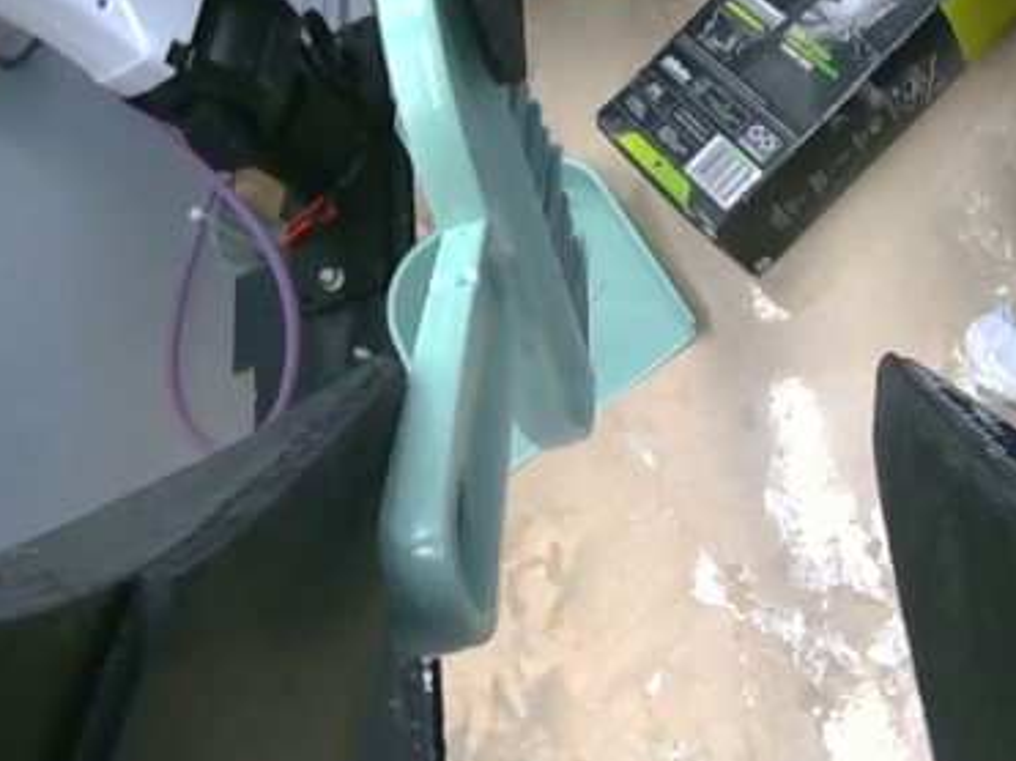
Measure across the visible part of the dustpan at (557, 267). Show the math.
Real span ~ 13.9 cm
Edges: (398, 269), (658, 267)
Span in the image = sqrt((658 - 398)**2 + (269 - 267)**2) = 260 px
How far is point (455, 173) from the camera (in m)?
0.179
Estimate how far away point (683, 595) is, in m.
0.464
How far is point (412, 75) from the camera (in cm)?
17.7
